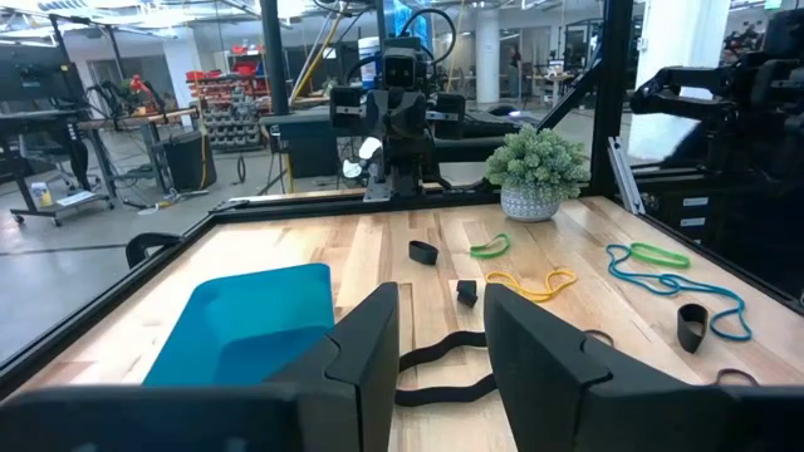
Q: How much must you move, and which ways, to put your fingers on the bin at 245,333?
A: Move 14.7 centimeters left, 14.5 centimeters down and 19.7 centimeters forward.
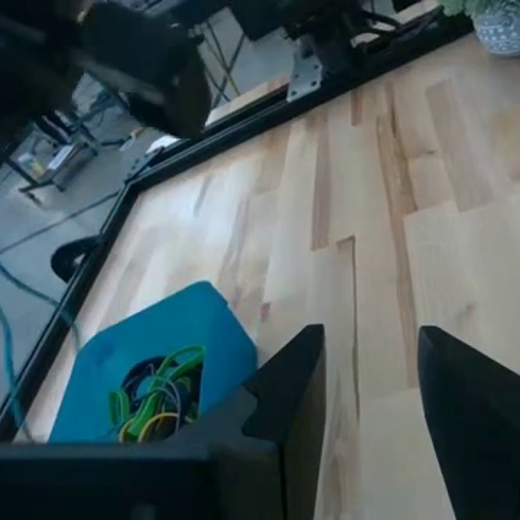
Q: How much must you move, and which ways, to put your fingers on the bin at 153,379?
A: Move 13.9 centimeters left, 13.9 centimeters down and 19.3 centimeters forward.
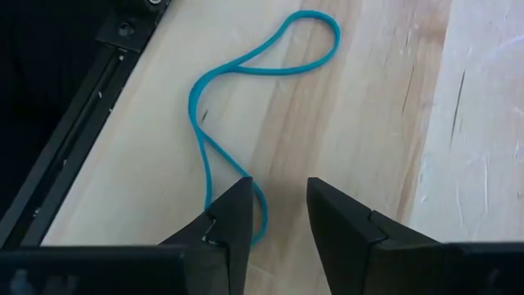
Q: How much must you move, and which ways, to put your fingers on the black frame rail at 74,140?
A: Move 9.5 centimeters left, 1.6 centimeters up and 1.7 centimeters forward.
